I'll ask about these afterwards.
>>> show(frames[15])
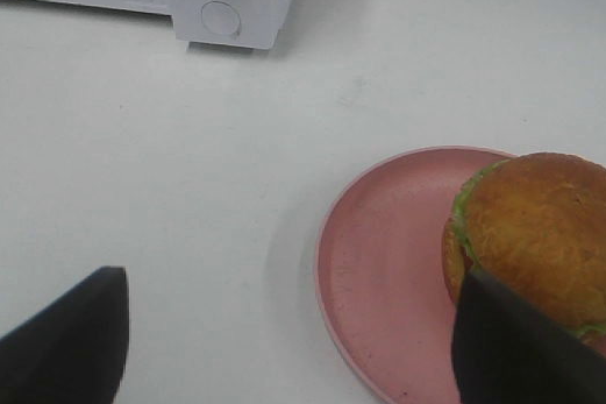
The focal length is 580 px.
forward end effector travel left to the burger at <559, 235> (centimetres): 14.5
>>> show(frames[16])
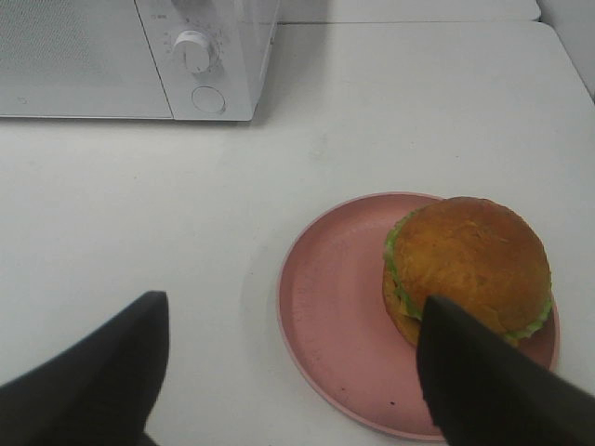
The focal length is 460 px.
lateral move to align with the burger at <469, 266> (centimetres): 10.4 right
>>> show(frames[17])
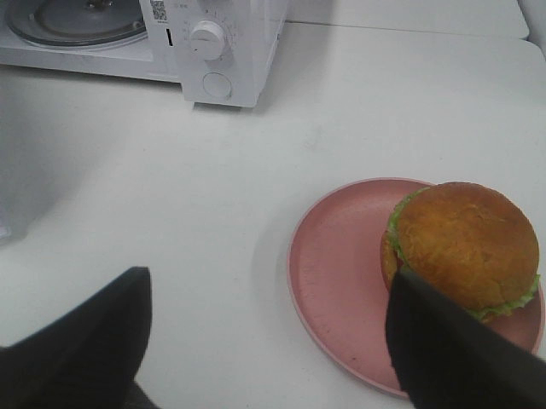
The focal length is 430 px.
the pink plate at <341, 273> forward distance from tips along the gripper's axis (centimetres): 22.6
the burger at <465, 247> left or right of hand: right
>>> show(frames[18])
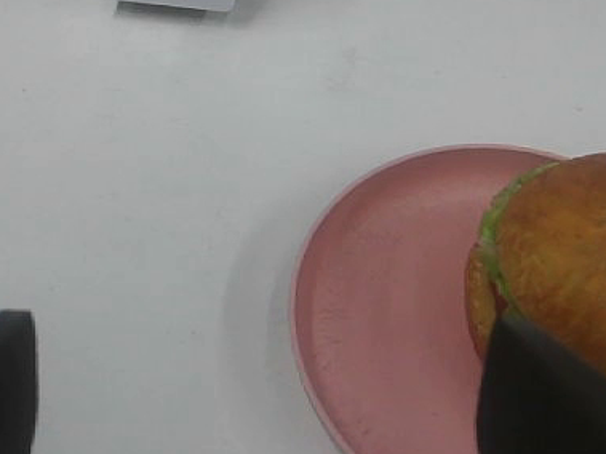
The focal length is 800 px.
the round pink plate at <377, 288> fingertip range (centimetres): 27.9
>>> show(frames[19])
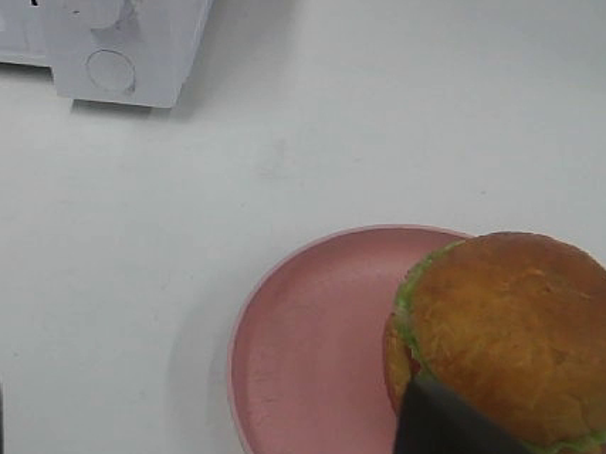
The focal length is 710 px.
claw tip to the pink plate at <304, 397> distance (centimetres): 26.5
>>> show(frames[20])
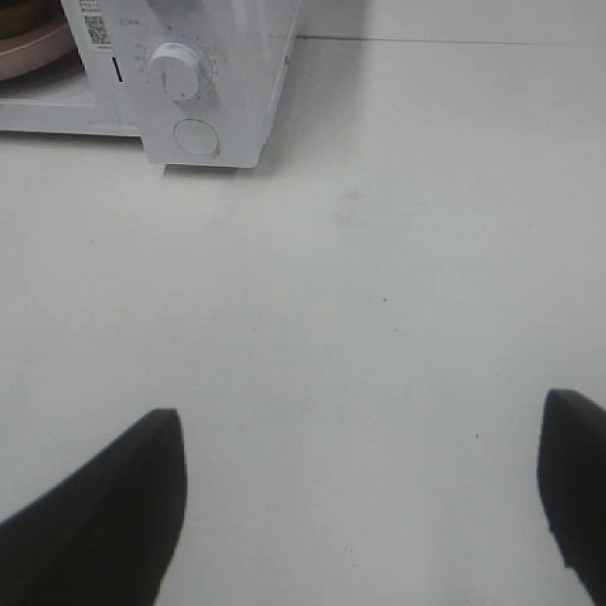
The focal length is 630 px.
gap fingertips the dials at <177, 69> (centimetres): 37.9
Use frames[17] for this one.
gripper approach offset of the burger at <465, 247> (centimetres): 14.3
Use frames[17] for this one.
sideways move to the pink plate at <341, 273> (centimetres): 6.6 right
